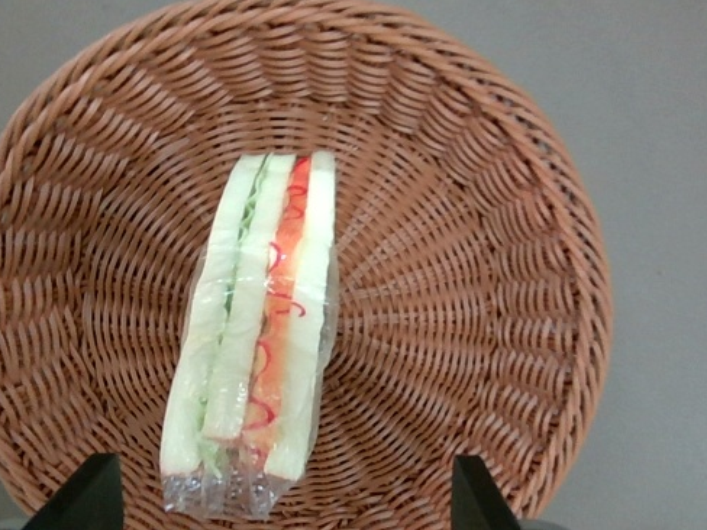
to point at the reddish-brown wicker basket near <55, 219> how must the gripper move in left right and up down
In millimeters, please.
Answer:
Left by 119 mm, up by 65 mm.
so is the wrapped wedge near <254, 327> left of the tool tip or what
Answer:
Yes.
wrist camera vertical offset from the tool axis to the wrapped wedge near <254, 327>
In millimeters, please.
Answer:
Up by 30 mm.
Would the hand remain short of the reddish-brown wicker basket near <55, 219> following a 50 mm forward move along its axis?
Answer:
Yes.
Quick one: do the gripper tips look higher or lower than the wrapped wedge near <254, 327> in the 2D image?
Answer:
Lower.
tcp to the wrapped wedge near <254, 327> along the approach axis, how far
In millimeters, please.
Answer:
45 mm.
